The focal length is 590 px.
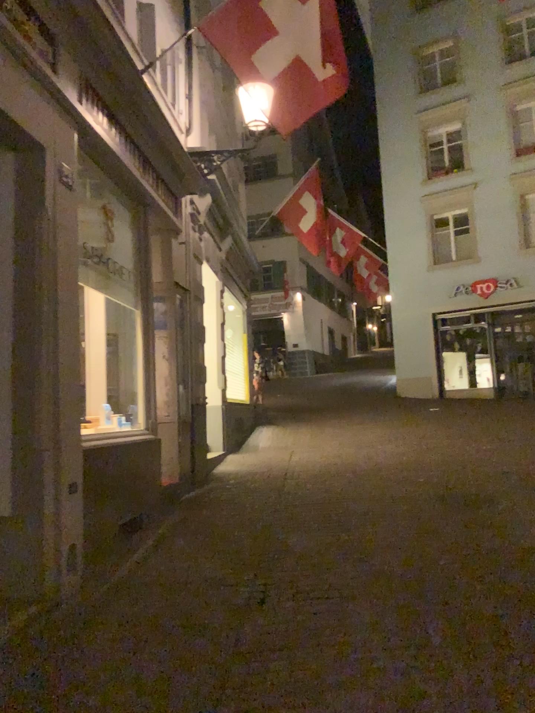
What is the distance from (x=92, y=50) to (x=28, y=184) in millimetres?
1236

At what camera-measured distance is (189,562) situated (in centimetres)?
448

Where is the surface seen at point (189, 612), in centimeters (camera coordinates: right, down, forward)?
(-47, 163, 365)

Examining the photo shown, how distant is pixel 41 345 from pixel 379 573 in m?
2.77

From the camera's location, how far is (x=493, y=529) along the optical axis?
16.0ft

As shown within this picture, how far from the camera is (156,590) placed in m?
3.99

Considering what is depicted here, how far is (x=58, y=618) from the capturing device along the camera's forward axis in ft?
11.6

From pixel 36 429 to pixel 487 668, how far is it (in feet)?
9.72

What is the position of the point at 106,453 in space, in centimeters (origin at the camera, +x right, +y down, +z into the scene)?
(-128, 84, 473)

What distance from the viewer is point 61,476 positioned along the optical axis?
12.9 ft

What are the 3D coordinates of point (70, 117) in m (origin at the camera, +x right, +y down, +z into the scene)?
(-1.43, -1.69, 4.31)

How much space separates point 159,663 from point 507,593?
2.14 meters

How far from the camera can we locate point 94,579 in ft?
13.6

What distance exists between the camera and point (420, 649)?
3053mm

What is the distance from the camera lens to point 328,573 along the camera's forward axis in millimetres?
4160

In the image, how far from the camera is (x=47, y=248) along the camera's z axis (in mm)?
4043
